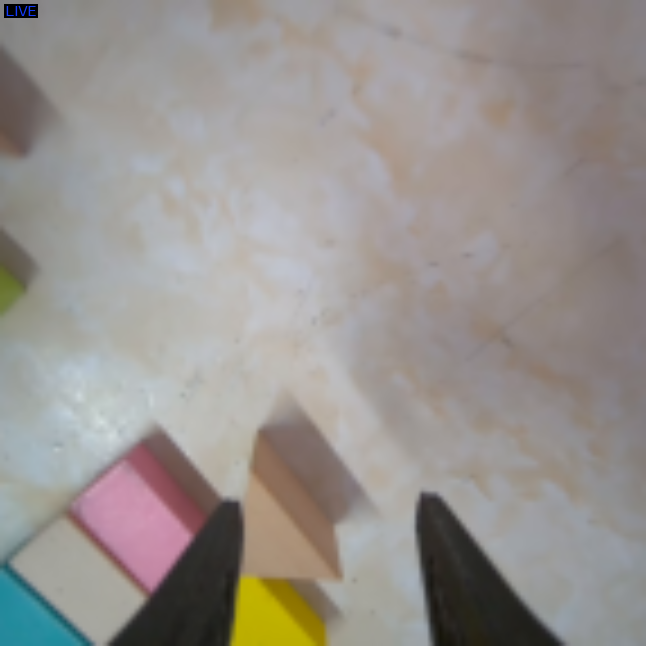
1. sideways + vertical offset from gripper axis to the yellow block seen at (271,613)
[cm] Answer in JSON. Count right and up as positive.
{"right_cm": -2.5, "up_cm": -9.4}
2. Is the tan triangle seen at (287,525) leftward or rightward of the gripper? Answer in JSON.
{"estimate": "left"}
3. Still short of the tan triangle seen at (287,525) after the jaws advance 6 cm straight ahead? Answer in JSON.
{"estimate": false}
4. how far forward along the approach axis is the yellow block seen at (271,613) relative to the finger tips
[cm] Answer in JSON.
{"estimate_cm": 2.4}
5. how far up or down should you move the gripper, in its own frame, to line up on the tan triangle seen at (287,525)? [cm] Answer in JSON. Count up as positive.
{"up_cm": -4.1}
